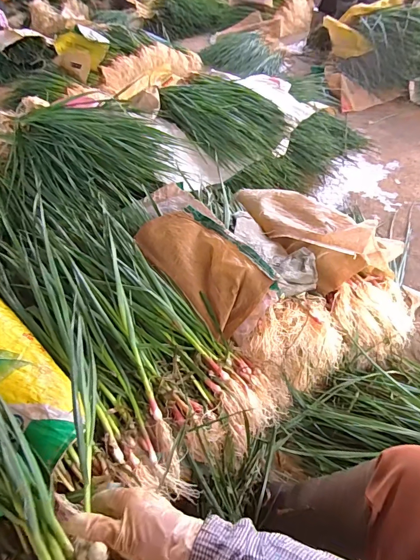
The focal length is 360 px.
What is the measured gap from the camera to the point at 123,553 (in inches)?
13.65

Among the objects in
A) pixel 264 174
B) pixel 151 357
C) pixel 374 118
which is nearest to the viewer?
pixel 151 357

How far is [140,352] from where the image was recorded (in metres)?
0.68

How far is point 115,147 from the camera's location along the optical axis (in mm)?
1217

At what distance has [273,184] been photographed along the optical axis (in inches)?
59.82

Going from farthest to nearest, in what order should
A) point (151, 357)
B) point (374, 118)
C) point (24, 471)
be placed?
point (374, 118), point (151, 357), point (24, 471)

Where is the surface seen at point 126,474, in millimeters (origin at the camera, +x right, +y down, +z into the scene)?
(-128, 300, 552)

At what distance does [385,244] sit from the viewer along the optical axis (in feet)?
3.57

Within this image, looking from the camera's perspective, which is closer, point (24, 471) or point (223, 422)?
point (24, 471)

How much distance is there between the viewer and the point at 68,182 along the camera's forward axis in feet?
3.76

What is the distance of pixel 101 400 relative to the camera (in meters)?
0.63

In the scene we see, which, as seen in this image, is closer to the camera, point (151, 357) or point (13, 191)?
point (151, 357)

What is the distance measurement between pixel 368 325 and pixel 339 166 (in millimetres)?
1100

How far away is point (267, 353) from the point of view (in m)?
0.74

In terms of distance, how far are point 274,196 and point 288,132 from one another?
615 millimetres

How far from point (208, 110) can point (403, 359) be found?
1.17m

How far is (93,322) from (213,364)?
9.75 inches

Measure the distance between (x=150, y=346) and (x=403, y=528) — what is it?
47.4cm

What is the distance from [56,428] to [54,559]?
0.20m

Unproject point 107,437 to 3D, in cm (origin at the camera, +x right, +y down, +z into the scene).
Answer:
(-16.8, 25.7, 58.3)

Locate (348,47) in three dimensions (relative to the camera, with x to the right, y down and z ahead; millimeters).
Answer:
(893, -1499, 2311)

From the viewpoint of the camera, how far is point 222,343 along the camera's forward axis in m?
0.74

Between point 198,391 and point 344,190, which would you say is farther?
point 344,190
